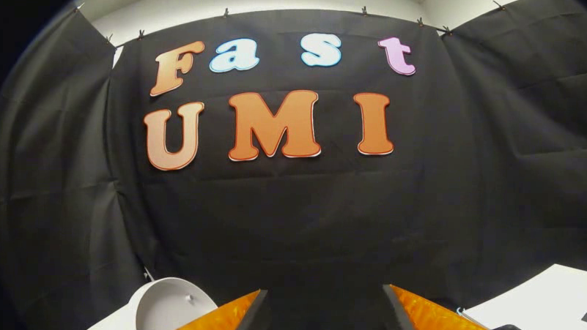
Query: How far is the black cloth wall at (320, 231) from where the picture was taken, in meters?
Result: Somewhere near 0.97 m.
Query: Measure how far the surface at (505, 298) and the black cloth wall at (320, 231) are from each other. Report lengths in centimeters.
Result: Estimated: 77 cm.
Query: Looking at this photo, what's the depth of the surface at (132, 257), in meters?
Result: Close to 0.88 m.
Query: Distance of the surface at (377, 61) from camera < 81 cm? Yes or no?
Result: No
